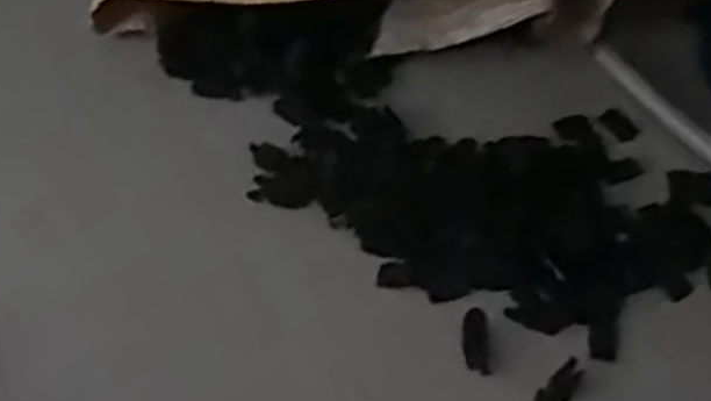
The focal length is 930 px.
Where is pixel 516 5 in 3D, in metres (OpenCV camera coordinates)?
(0.085, -0.103, 0.484)

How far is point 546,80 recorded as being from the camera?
0.532 metres

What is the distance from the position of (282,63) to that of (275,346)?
172 millimetres

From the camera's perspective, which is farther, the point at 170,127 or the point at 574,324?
the point at 170,127

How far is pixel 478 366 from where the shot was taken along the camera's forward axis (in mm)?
429

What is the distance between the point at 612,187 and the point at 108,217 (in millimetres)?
262

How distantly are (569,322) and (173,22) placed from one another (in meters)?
0.284

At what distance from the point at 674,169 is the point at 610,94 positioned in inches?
2.34

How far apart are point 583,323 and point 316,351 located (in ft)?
0.417

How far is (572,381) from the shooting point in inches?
16.66

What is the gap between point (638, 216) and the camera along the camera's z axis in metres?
0.471

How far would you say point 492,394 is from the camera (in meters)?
0.423

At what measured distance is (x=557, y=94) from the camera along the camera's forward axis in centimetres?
52.6

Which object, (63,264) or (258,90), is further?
(258,90)

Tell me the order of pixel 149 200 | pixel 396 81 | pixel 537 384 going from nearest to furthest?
pixel 537 384 → pixel 149 200 → pixel 396 81

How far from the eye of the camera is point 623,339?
1.438 feet

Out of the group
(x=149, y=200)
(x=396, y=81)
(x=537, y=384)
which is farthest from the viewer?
(x=396, y=81)

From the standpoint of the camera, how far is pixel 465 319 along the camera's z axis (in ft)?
1.430

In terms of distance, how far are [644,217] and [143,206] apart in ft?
0.845

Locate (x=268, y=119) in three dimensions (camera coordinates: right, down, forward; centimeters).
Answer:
(-4.8, -4.5, 51.4)

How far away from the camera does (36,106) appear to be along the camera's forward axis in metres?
0.519

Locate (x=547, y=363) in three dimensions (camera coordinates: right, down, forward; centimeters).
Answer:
(8.9, 7.5, 43.1)

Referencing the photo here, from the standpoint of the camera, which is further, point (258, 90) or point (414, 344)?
point (258, 90)
